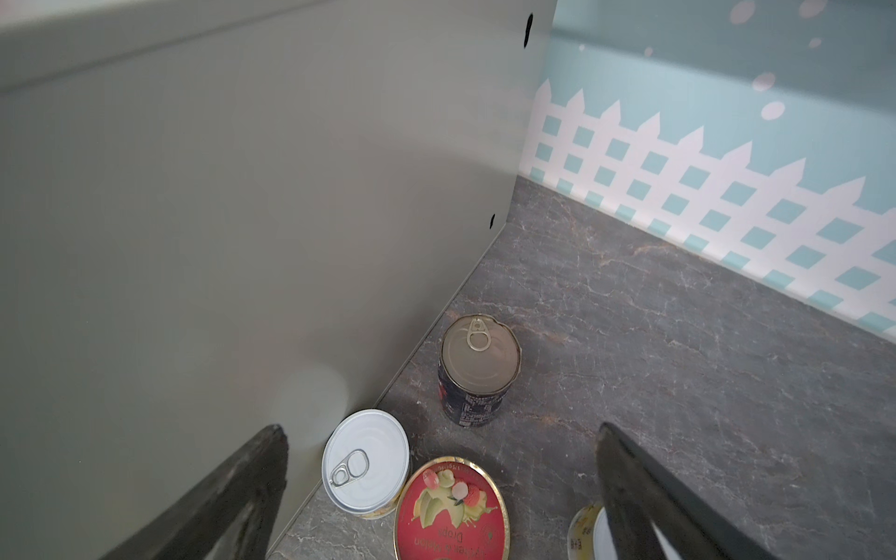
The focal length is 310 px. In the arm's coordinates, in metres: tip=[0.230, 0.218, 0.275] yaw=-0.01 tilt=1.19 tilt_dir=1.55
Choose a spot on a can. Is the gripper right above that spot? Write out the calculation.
Can: pixel (480, 358)
Where the gripper would land: (431, 522)
Error right in the picture ~ 0.044 m
Error up in the picture ~ 0.106 m
Picture right, in the arm's axes = (cos(yaw), sin(yaw)) = (cos(-0.01), sin(-0.01)) = (1.000, -0.010)
Picture up, in the arm's axes = (-sin(yaw), cos(yaw)) = (0.010, 1.000)
Move = error right * picture right + error up * picture up = 0.044 * (1.000, -0.010) + 0.106 * (0.010, 1.000) = (0.045, 0.106) m
Target = tip + move = (0.230, 0.218) + (0.045, 0.106) = (0.275, 0.324) m
Length of the move = sqrt(0.045**2 + 0.106**2) = 0.115 m
Lined up (within 0.02 m)? 0.115 >= 0.02, so no
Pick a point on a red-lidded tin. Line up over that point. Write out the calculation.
Red-lidded tin: pixel (452, 523)
Where the gripper would land: (431, 522)
Error right in the picture ~ 0.018 m
Error up in the picture ~ -0.001 m
Picture right, in the arm's axes = (cos(yaw), sin(yaw)) = (cos(-0.01), sin(-0.01)) = (1.000, -0.010)
Picture up, in the arm's axes = (-sin(yaw), cos(yaw)) = (0.010, 1.000)
Move = error right * picture right + error up * picture up = 0.018 * (1.000, -0.010) + (-0.001) * (0.010, 1.000) = (0.018, -0.001) m
Target = tip + move = (0.230, 0.218) + (0.018, -0.001) = (0.248, 0.217) m
Length of the move = sqrt(0.018**2 + (-0.001)**2) = 0.018 m
Lined up before moving (within 0.02 m)? 0.018 < 0.02, so yes
